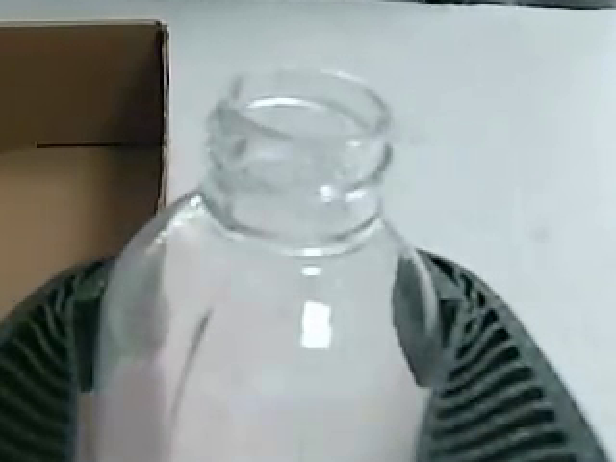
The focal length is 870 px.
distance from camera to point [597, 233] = 38.2 cm
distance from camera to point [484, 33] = 54.4 cm
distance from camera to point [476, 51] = 52.1 cm
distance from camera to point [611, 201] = 40.2 cm
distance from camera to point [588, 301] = 34.5 cm
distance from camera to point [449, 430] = 10.1 cm
